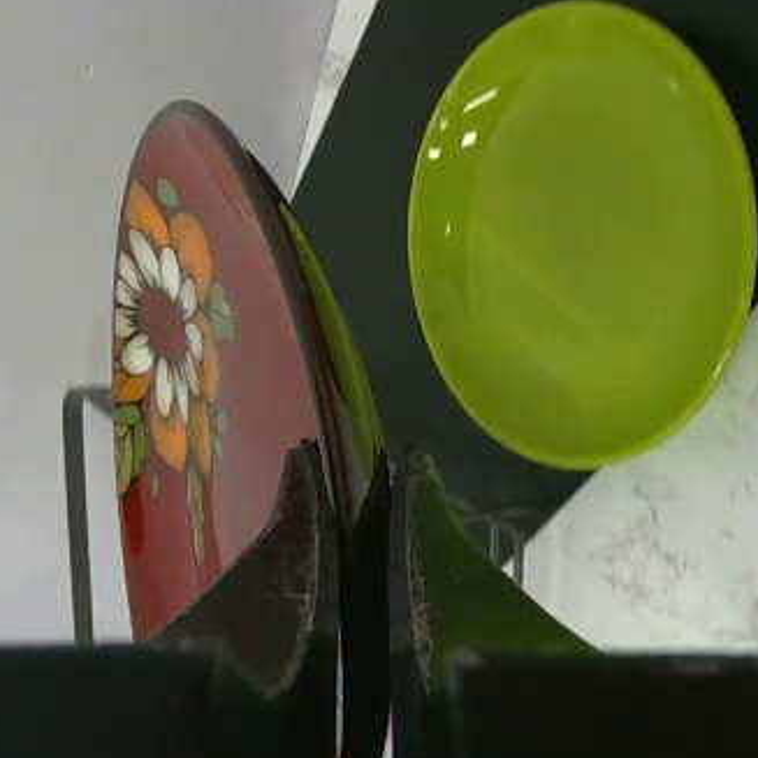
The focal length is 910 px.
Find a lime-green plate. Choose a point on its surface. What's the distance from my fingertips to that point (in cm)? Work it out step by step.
Where the fingertips would meet: pixel (373, 472), depth ≈ 14.9 cm
Lime-green plate: pixel (582, 193), depth ≈ 30.4 cm
Forward = object depth - fingertip depth = 30.4 - 14.9 = 15.5 cm
Right of the fingertips ≈ 6.8 cm
Down from the fingertips ≈ -7.2 cm
Total distance = √(forward² + right² + down²) = √(15.5² + 6.8² + (-7.2)²) = 18.4 cm
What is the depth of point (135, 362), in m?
0.228
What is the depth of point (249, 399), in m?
0.180
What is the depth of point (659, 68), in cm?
26.5
